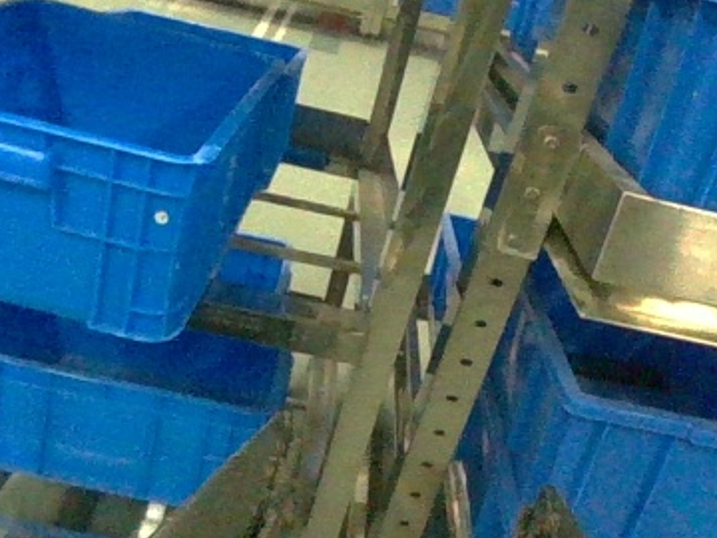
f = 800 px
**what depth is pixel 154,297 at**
62.3 centimeters.

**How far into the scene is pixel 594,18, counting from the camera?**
63.2 centimeters.

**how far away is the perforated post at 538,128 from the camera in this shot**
67.9 centimeters.

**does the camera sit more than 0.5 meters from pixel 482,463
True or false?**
True.

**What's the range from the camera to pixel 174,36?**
95.7 centimeters.

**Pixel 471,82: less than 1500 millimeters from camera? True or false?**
True.

